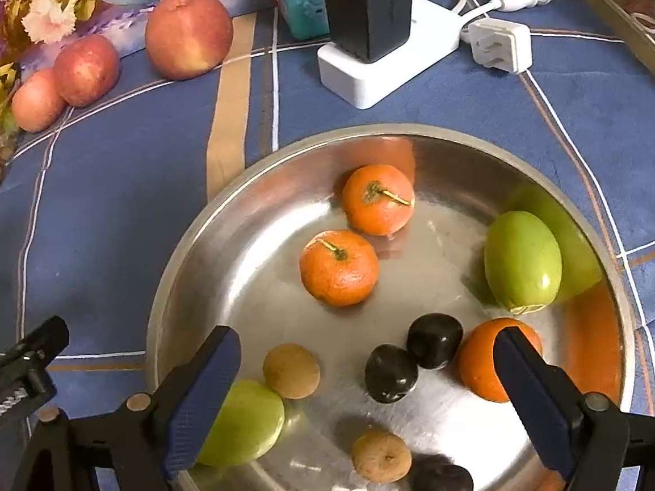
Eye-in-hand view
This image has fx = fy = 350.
**Is the plug at (500, 43)'s center x pixel coordinate less than the orange at (339, 267)'s?**
no

**Which side edge of the image is the plug at (500, 43) close to, left or right?**
right

